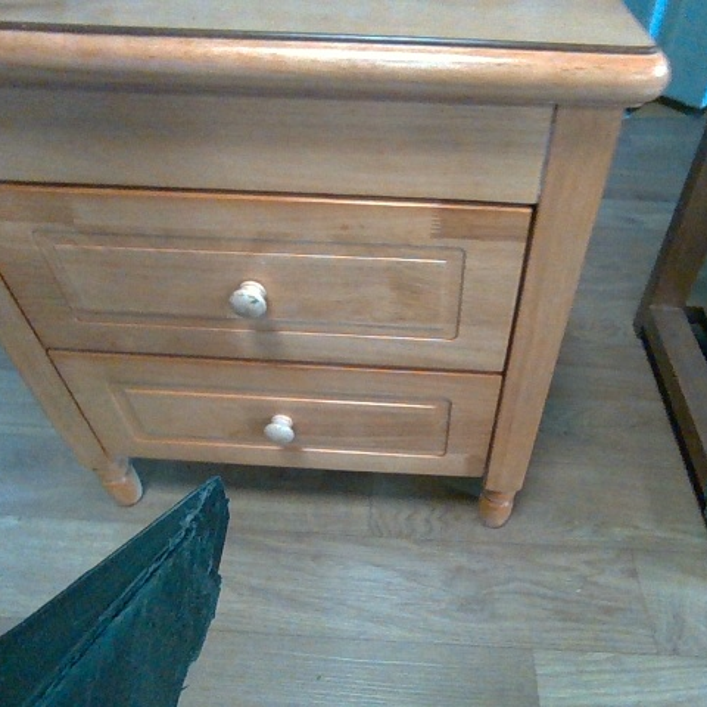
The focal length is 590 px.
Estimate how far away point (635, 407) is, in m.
0.773
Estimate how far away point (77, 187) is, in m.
0.369
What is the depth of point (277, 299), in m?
0.422
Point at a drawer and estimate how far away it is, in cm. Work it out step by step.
Position in the image: (150, 405)
Endpoints: (80, 404), (490, 426)
Apparent size = √((490 - 80)² + (426 - 404)²) = 411 px
Real size ≈ 36.4 cm
Distance from the camera = focal length · real size / apparent size = 590 · 36.4 / 411 = 52.3 cm
